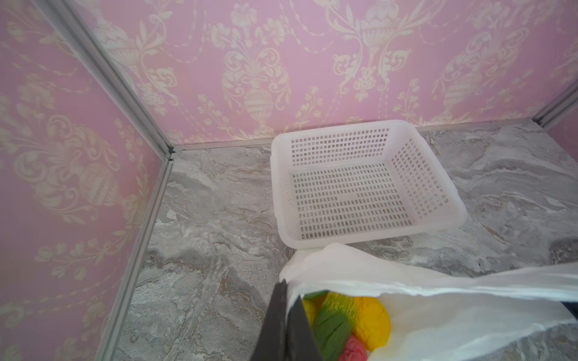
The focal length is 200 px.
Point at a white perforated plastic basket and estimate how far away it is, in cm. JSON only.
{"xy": [362, 182], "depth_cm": 53.4}
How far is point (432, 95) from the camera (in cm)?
56.4
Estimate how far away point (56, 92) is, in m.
0.367
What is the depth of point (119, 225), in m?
0.485
